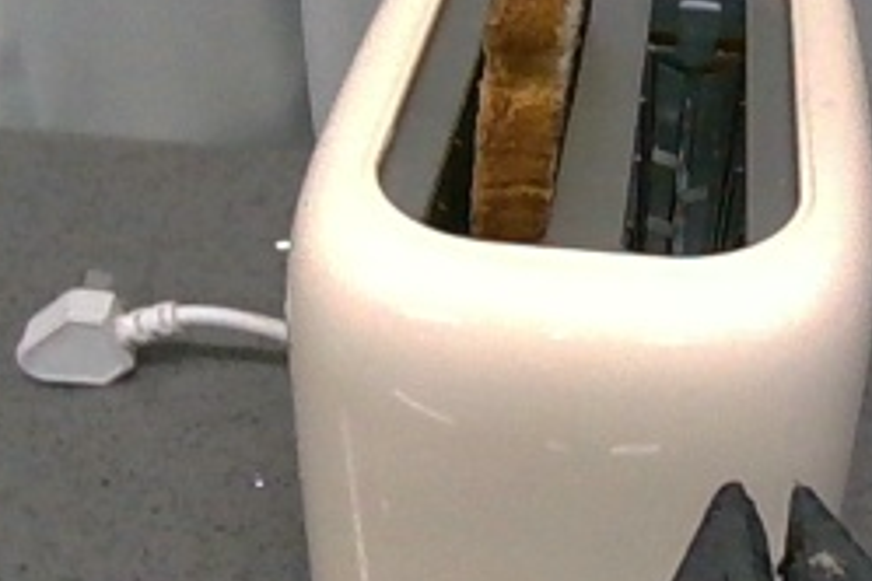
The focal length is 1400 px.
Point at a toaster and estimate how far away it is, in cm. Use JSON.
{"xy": [523, 418], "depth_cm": 27.6}
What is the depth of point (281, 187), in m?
0.583
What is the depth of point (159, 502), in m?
0.434
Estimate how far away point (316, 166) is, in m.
0.294
